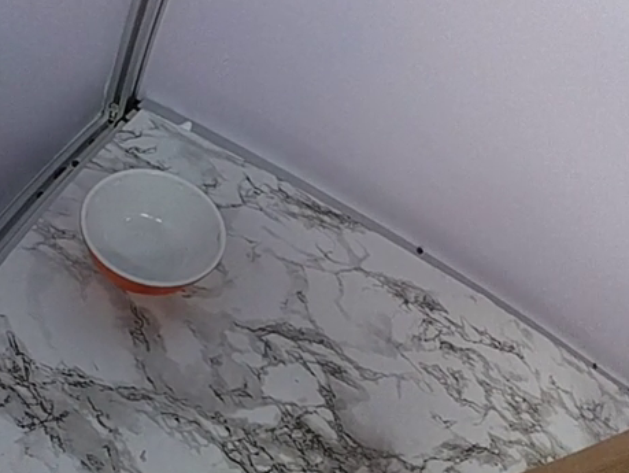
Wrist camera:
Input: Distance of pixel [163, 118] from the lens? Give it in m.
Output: 0.539
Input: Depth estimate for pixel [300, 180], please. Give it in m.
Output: 0.578
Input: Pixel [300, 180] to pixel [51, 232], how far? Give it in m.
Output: 0.312
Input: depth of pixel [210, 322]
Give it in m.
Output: 0.380
